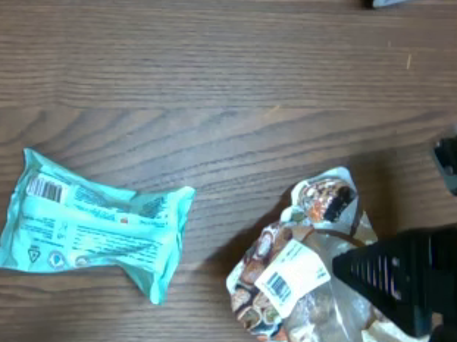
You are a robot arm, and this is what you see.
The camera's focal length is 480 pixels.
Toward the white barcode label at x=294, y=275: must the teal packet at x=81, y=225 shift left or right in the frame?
Right
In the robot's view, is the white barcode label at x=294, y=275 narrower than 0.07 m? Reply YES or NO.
YES
